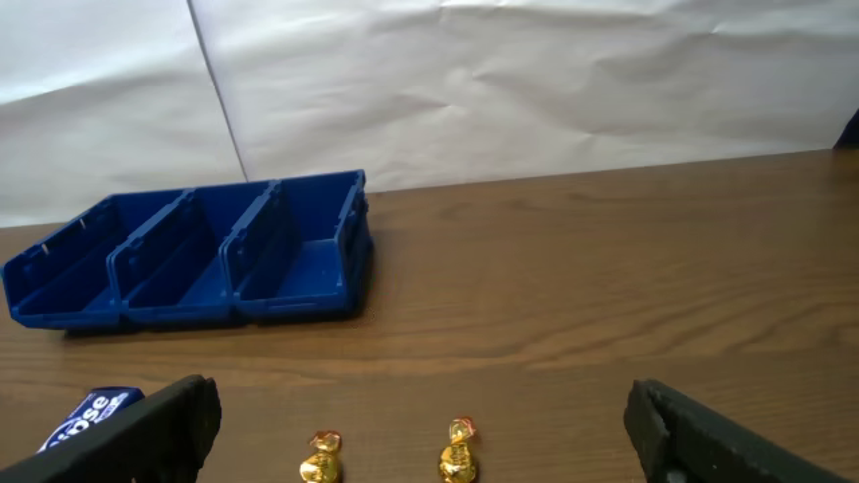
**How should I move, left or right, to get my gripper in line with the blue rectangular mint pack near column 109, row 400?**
Left

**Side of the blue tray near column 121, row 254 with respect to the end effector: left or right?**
Left

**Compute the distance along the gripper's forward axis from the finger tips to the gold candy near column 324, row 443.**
10.7 centimeters

